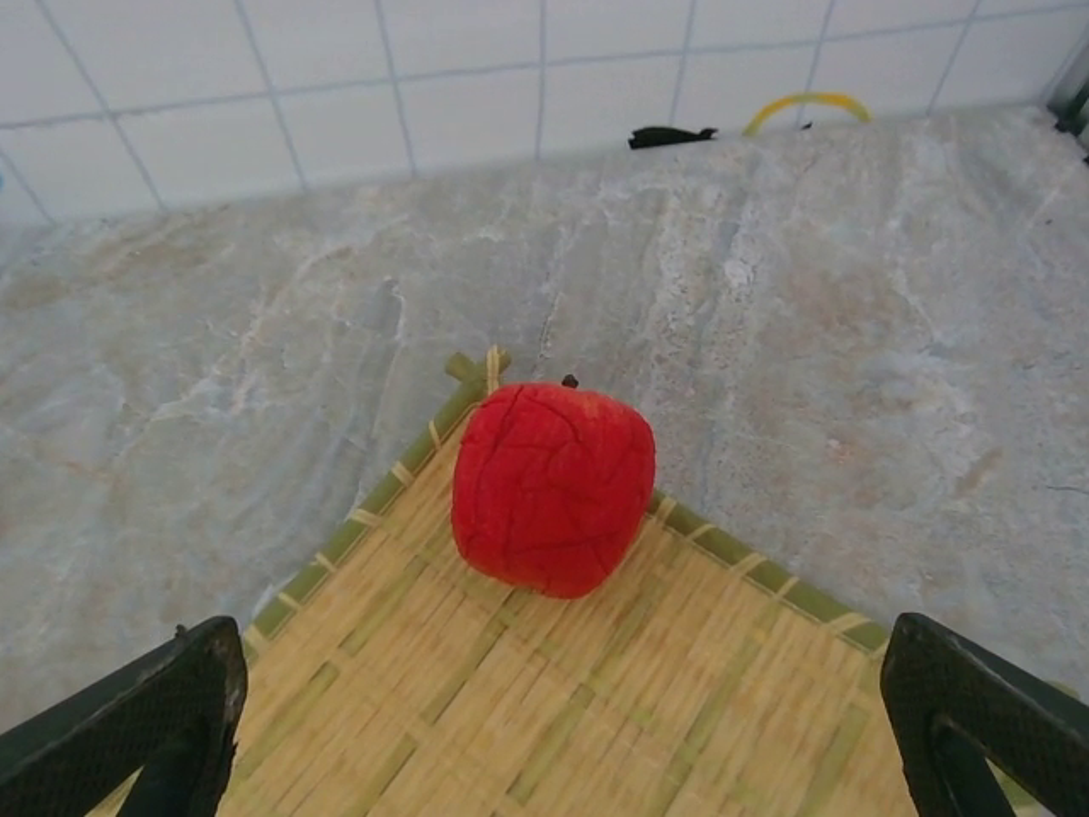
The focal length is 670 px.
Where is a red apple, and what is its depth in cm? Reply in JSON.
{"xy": [553, 484], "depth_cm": 17.6}
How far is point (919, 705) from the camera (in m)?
0.085
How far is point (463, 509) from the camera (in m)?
0.182
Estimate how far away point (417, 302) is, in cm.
29.5
